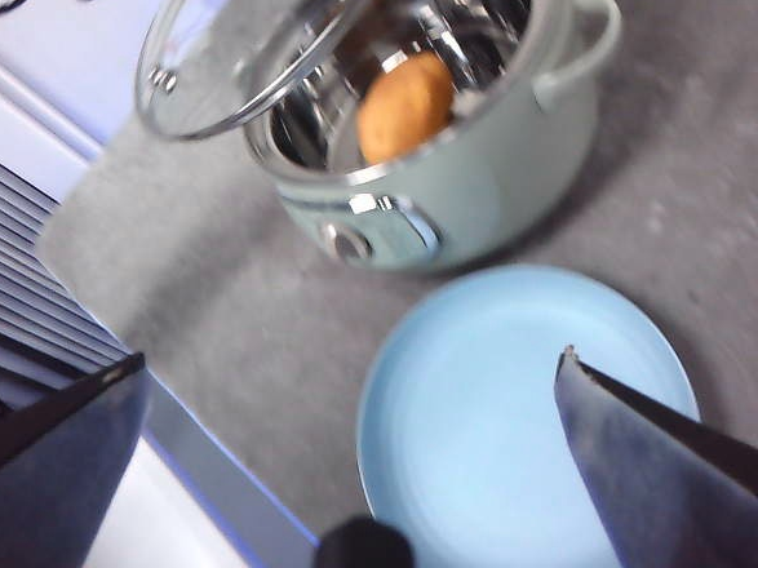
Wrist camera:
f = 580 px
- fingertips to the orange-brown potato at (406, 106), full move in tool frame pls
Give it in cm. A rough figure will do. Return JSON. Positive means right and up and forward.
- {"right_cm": 4, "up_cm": 2, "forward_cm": 31}
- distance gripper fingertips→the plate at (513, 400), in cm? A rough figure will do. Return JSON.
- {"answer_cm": 27}
